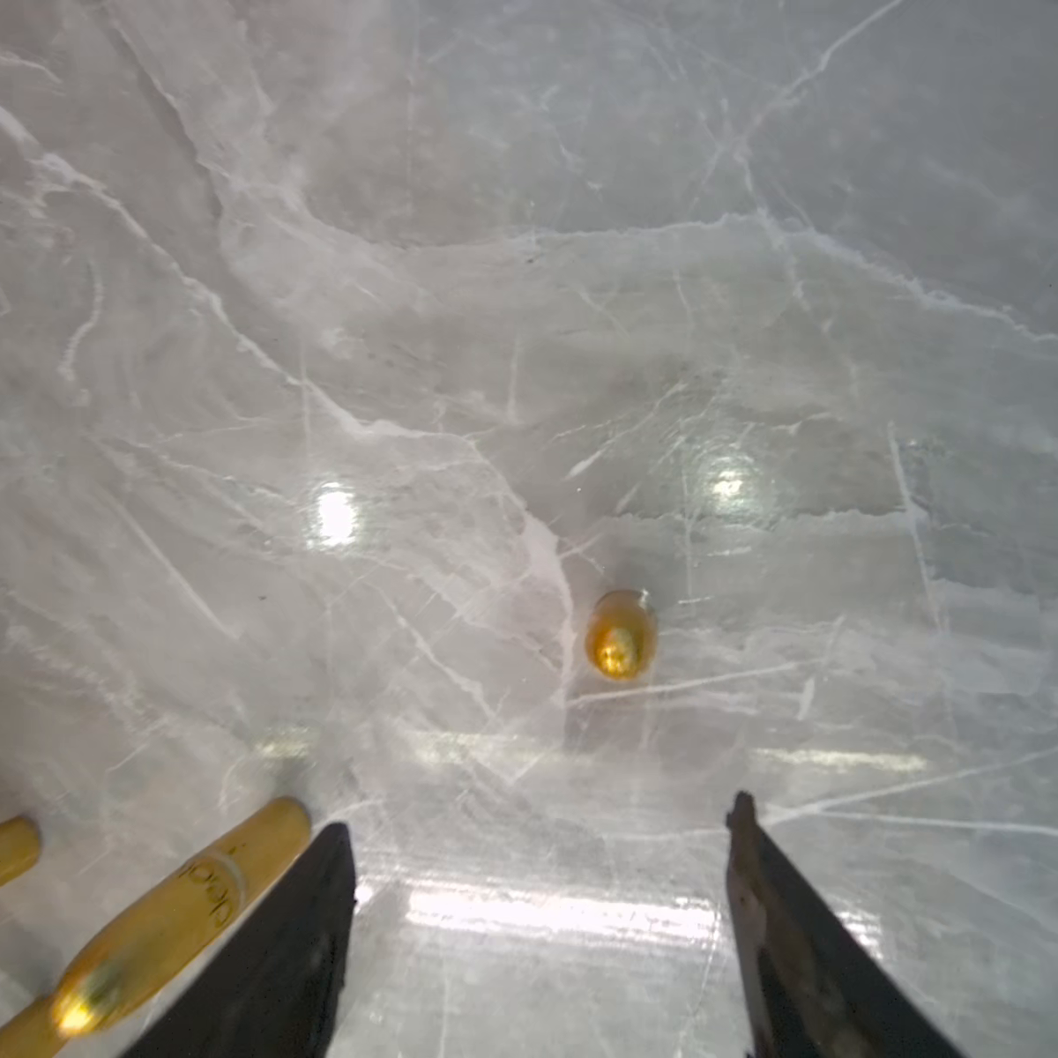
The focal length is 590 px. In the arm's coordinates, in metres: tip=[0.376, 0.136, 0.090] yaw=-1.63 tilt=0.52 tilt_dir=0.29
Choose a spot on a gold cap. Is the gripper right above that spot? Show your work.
Gold cap: pixel (619, 637)
Spot straight below the gripper: (596, 710)
Gap right in the image ≈ 0.009 m
Gap up in the image ≈ 0.026 m
Image right, in the arm's axes = (cos(yaw), sin(yaw)) = (cos(-1.63), sin(-1.63)) = (-0.059, -0.998)
Image up, in the arm's axes = (-sin(yaw), cos(yaw)) = (0.998, -0.059)
Move = gap right * image right + gap up * image up = 0.009 * (-0.059, -0.998) + 0.026 * (0.998, -0.059) = (0.025, -0.011) m
Goal = tip + move = (0.376, 0.136) + (0.025, -0.011) = (0.401, 0.125) m
Distance to move = sqrt(0.025^2 + (-0.011)^2) = 0.027 m
Lined up (within 0.02 m)? 0.027 >= 0.02, so no
